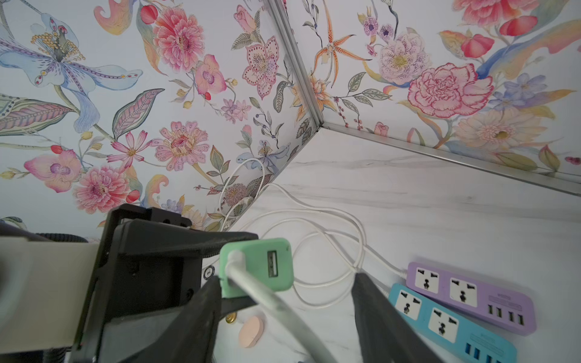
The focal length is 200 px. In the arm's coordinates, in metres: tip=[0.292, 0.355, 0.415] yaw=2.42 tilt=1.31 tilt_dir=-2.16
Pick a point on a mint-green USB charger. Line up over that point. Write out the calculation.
Mint-green USB charger: pixel (264, 267)
Where the gripper would land: (285, 289)
Gap right in the picture ≈ -0.010 m
Gap up in the picture ≈ 0.010 m
Picture right, in the arm's axes = (cos(yaw), sin(yaw)) = (cos(2.42), sin(2.42)) = (-0.751, 0.661)
Picture up, in the arm's axes = (-sin(yaw), cos(yaw)) = (-0.661, -0.751)
Move = gap right × picture right + gap up × picture up = -0.010 × (-0.751, 0.661) + 0.010 × (-0.661, -0.751) = (0.001, -0.014) m
Target = tip + move = (0.292, 0.355) + (0.001, -0.014) = (0.293, 0.341) m
Distance to move = √(0.001² + (-0.014)²) = 0.014 m
Already lined up (within 0.02 m)? 0.014 < 0.02, so yes
